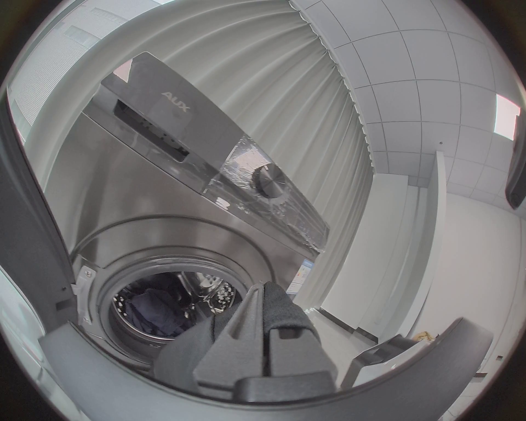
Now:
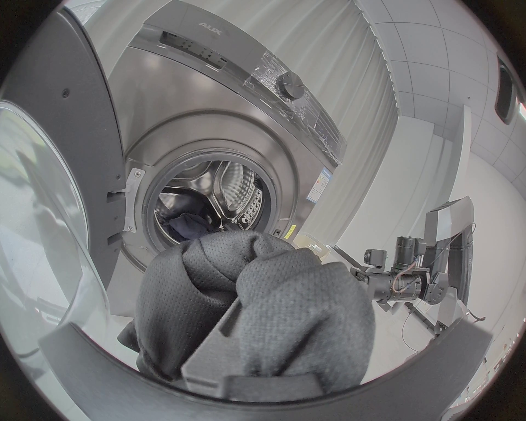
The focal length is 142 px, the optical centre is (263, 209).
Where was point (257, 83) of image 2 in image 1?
[227, 182]
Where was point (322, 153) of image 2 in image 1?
[302, 246]
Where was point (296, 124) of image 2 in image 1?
[273, 224]
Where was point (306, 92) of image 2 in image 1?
[287, 183]
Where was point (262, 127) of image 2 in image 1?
[232, 231]
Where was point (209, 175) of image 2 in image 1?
hidden
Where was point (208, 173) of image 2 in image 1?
hidden
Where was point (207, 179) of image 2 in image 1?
hidden
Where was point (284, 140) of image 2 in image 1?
[259, 243]
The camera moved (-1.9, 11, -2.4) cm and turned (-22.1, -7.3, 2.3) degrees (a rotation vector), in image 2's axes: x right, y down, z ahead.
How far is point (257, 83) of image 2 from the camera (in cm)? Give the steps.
Match in image 1: (227, 182)
Lens distortion: too large to triangulate
Depth: about 19.6 cm
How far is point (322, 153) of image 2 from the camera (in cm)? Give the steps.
Match in image 1: (302, 246)
Lens distortion: too large to triangulate
Depth: about 35.9 cm
